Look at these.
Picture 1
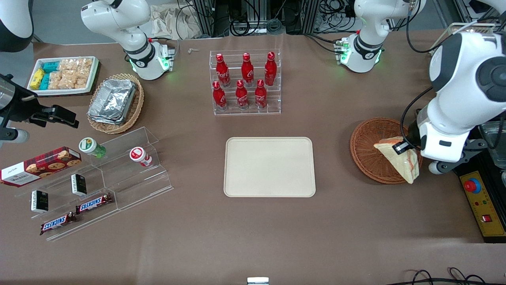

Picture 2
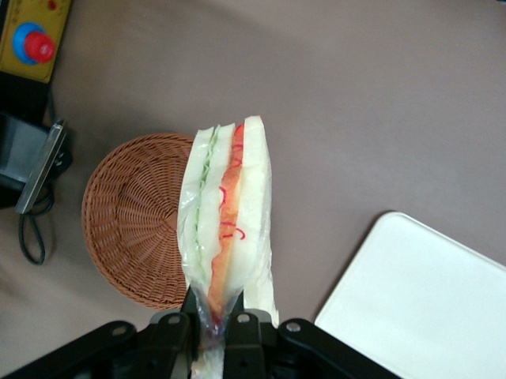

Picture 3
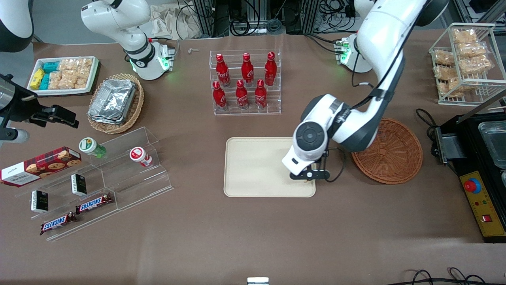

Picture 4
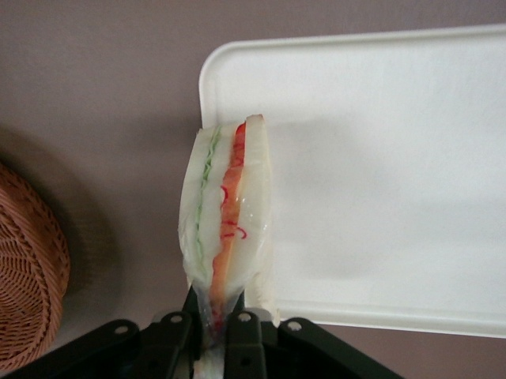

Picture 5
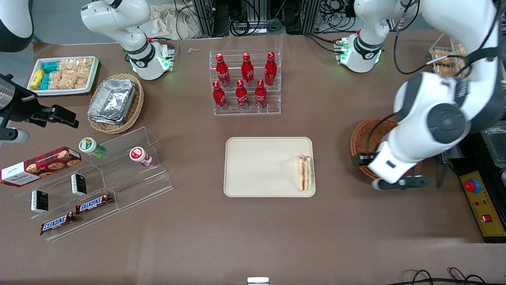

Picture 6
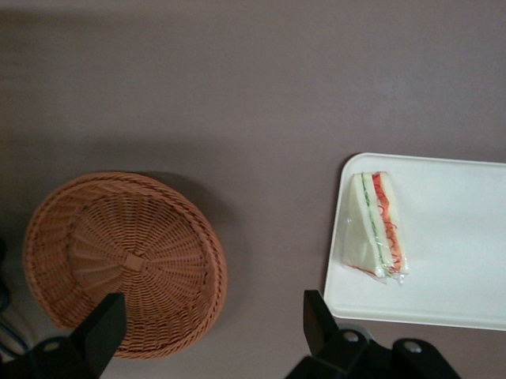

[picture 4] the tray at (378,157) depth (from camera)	26.3 centimetres
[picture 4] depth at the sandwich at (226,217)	14.8 centimetres
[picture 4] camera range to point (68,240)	35.3 centimetres
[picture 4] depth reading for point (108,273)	36.1 centimetres
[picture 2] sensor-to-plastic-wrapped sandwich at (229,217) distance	14.7 centimetres
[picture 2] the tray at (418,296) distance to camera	51.9 centimetres
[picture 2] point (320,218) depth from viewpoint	51.9 centimetres
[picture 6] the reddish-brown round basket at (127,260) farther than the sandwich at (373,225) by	6.4 centimetres
